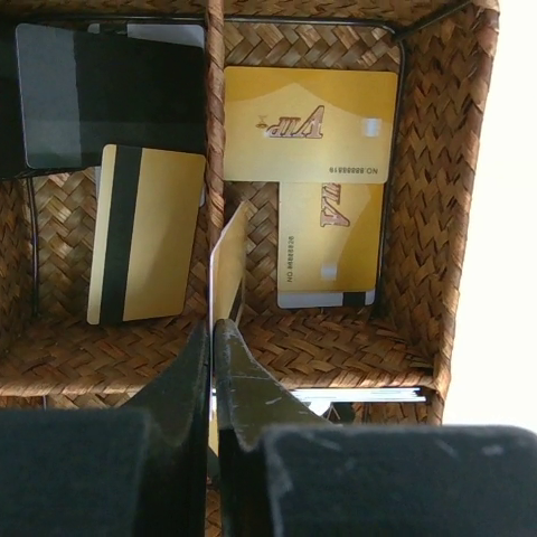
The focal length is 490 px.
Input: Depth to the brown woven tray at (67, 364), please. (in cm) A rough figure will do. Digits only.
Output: 21
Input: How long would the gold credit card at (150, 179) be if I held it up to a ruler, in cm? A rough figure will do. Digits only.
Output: 8
